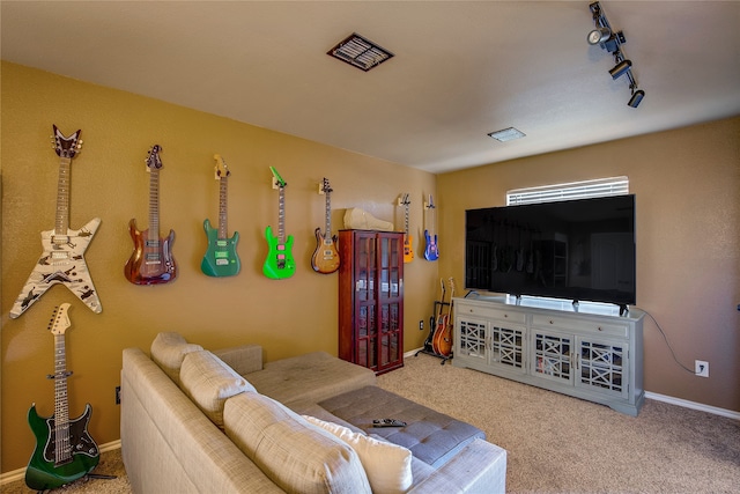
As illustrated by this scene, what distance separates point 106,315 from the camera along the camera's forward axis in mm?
2316

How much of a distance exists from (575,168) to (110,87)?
4148 millimetres

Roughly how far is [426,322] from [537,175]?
2.29 meters

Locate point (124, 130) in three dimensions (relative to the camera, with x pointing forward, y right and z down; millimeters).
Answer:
(2389, -1695, -806)

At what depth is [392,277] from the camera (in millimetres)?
3953

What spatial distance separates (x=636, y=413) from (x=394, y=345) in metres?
2.22

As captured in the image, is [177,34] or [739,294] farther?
[739,294]

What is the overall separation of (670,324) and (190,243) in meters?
4.18

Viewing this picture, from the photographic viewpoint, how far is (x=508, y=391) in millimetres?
3326

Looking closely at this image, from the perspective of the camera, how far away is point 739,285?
9.21ft

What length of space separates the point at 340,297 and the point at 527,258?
80.0 inches

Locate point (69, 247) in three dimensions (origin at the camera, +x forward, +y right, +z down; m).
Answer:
(2.15, -1.87, 0.00)

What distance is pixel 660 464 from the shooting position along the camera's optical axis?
7.23 ft

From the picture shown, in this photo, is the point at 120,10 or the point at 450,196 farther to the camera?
the point at 450,196

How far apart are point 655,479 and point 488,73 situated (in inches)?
103

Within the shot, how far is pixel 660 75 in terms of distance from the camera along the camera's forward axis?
2127mm

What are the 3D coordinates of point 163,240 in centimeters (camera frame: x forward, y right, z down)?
(249, -148, -5)

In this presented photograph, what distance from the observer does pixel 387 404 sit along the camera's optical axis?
86.7 inches

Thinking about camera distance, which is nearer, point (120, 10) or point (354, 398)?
point (120, 10)

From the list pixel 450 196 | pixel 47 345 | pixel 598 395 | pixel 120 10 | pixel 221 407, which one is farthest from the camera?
pixel 450 196

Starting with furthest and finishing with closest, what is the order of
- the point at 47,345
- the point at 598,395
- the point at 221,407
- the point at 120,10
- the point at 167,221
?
the point at 598,395 → the point at 167,221 → the point at 47,345 → the point at 120,10 → the point at 221,407

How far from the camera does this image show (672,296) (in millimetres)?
3109

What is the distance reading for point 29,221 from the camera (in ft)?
6.79
